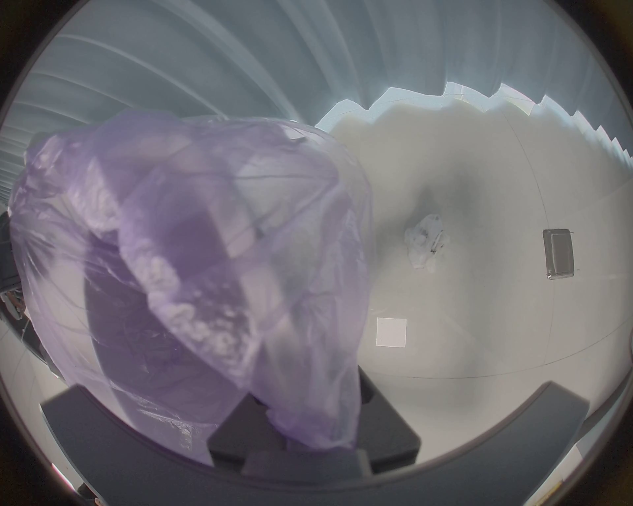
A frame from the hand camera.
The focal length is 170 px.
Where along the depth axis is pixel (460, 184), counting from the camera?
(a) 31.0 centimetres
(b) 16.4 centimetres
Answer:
(a)
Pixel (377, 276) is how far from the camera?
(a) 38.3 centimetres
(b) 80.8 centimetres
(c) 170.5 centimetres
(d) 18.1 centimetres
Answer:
(a)
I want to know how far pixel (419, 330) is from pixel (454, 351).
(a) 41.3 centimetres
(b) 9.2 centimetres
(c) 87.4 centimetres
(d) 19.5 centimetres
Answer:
(b)
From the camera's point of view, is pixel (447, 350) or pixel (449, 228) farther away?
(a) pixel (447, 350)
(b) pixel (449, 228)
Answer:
(b)
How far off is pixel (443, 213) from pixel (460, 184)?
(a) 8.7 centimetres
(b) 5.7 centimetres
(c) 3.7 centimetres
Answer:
(a)
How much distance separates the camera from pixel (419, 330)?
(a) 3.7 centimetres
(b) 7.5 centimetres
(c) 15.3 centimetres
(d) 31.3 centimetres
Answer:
(d)
